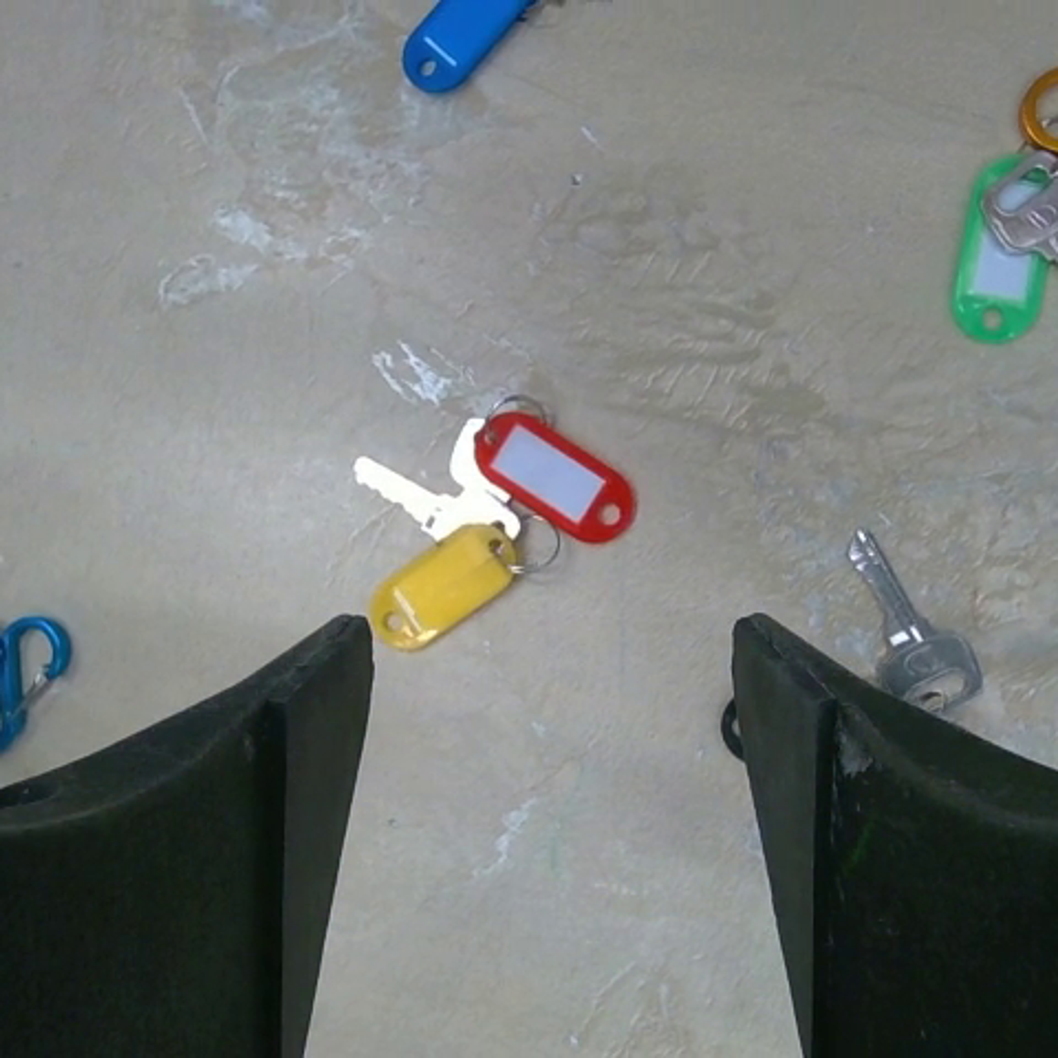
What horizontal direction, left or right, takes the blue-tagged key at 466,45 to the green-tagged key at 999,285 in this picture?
right
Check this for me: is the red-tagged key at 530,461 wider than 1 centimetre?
yes
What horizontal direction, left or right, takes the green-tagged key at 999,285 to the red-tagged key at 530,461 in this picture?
left
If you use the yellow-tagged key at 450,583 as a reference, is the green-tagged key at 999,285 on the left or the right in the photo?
right
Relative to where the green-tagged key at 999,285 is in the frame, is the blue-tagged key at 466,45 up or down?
up
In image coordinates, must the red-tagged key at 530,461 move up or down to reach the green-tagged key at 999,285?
up
